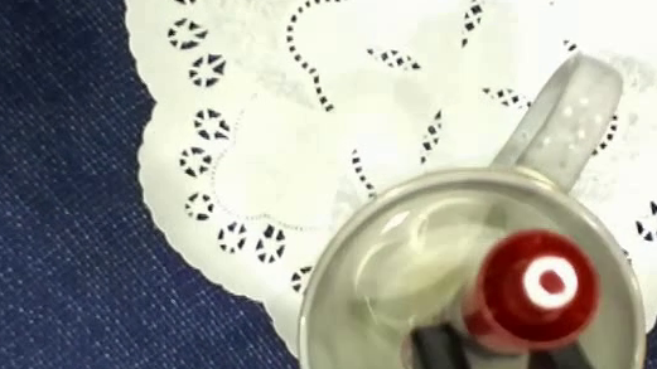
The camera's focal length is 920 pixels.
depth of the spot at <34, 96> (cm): 36.5
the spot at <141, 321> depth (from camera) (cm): 36.5
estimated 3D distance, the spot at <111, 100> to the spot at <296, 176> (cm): 7.8
